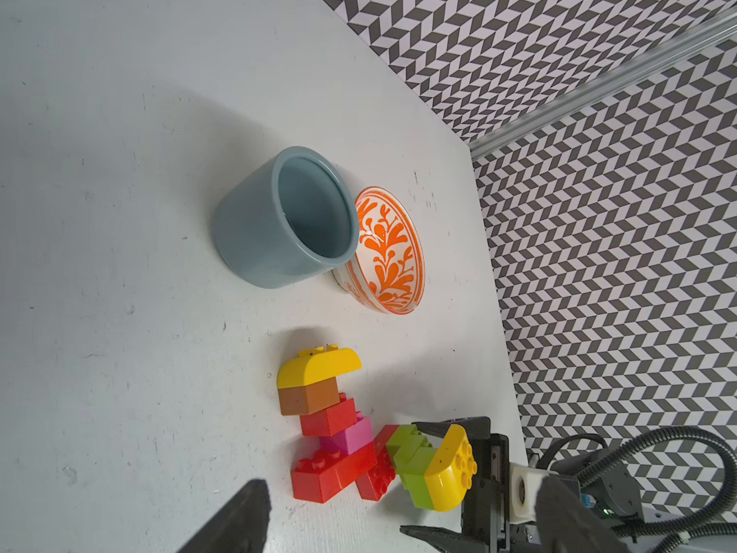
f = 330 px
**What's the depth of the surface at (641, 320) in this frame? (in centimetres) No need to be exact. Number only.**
63

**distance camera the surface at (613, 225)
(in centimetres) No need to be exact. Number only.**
67

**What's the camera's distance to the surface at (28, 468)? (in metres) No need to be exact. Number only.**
0.15

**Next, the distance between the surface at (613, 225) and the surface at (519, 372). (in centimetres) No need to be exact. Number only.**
37

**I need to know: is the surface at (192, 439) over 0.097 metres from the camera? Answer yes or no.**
yes

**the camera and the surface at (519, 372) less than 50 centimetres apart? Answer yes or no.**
no

